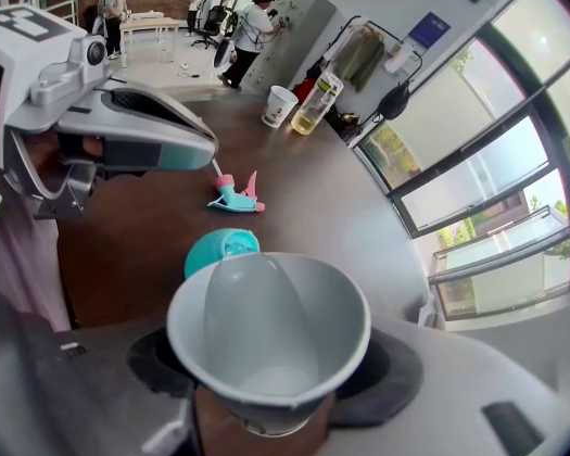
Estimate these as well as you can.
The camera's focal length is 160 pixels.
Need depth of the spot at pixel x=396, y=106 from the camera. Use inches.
52.0 in

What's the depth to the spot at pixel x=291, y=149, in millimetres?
396 mm

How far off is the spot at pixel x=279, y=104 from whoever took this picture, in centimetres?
33.5 cm

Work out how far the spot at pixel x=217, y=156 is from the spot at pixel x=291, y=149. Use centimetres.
19.6 cm

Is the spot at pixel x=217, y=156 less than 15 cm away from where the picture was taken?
no

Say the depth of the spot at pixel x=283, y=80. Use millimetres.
2293 mm

